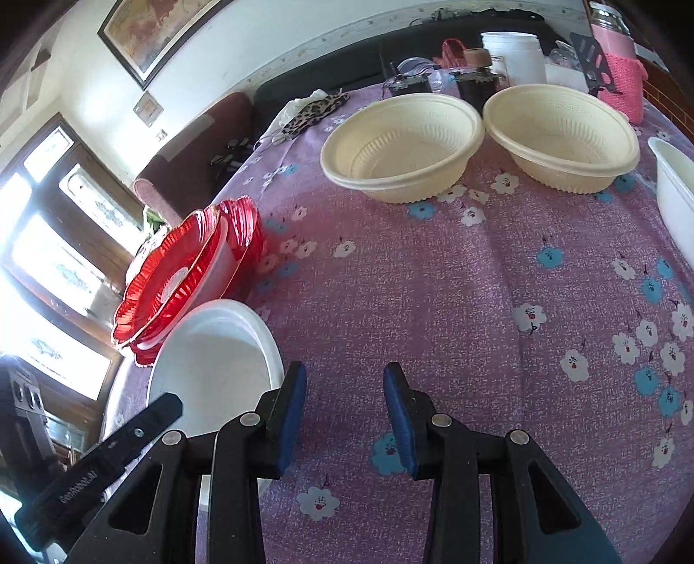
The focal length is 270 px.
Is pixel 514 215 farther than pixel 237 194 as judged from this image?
No

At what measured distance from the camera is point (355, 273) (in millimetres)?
195

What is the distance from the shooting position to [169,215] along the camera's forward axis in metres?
1.127

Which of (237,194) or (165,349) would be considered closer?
(165,349)

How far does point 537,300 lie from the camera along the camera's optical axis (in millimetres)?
125

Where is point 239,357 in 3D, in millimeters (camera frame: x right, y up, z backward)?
(-70, -40, -170)

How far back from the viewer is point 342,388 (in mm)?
152

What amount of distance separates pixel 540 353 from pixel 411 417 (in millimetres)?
88

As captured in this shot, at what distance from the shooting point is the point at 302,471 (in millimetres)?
132

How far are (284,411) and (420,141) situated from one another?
10.61 inches

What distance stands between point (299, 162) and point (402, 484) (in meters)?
0.402

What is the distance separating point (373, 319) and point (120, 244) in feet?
11.113

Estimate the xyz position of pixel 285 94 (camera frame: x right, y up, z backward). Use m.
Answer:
(-0.330, 1.184, -1.181)

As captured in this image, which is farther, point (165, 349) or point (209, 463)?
point (165, 349)

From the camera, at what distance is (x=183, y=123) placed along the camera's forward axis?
5.284 ft

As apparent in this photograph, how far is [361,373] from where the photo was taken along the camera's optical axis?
15.2cm

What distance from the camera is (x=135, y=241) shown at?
8.051 feet

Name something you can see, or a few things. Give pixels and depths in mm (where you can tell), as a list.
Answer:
- pink knitted bag (625, 78)
- leopard-print cloth (312, 113): 445 mm
- cream bowls (403, 147): 242 mm
- white plate (216, 347): 172 mm
- white tub (515, 54)
- red plates (182, 269)
